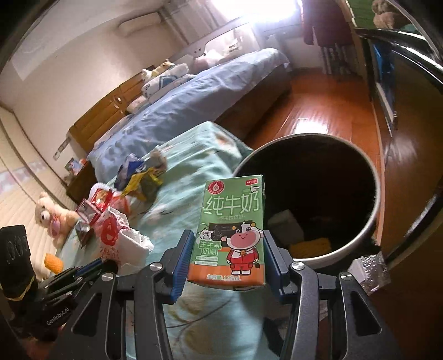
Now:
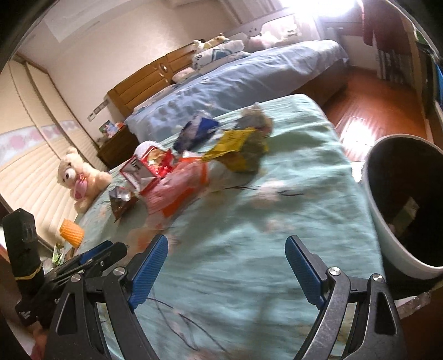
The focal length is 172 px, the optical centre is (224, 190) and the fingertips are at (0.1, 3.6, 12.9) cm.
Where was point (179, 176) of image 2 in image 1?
[109, 210]
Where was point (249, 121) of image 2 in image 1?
[151, 162]
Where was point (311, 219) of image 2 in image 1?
[175, 228]
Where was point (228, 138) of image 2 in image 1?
[133, 180]
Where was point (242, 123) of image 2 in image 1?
[147, 164]
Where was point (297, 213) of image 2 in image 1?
[168, 225]
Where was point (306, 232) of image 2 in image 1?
[171, 237]
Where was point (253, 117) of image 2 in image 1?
[154, 158]
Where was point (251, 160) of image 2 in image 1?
[149, 193]
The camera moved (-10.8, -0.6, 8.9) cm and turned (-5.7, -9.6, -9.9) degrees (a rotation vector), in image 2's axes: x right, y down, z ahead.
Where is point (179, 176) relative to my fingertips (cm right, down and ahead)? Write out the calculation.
Match in image 1: (109, 210)
Lens distortion: too large to triangulate
Estimated depth ≈ 20.5 cm
Right of the camera = (x - centre x) · depth / focal length = (179 - 224) · 20.5 / 172 = -5.4 cm
Down from the camera = (y - centre y) · depth / focal length = (176 - 190) · 20.5 / 172 = -1.7 cm
From the fingertips = (right, down, depth) - fingertips = (-5.4, -1.7, 20.5) - (0.1, 3.6, 12.9) = (-5.5, -5.3, 7.6) cm
If I closed now, would that point be between the fingertips? no
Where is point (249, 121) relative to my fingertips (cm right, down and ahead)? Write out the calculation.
Match in image 1: (151, 162)
Lens distortion: too large to triangulate
Estimated depth ≈ 22.3 cm
Right of the camera ≈ 3.5 cm
Down from the camera ≈ -9.6 cm
From the fingertips = (right, down, depth) - fingertips = (3.5, -9.6, 22.3) - (0.1, 3.6, 12.9) = (3.4, -13.2, 9.4) cm
If I closed now, would that point be between the fingertips? no
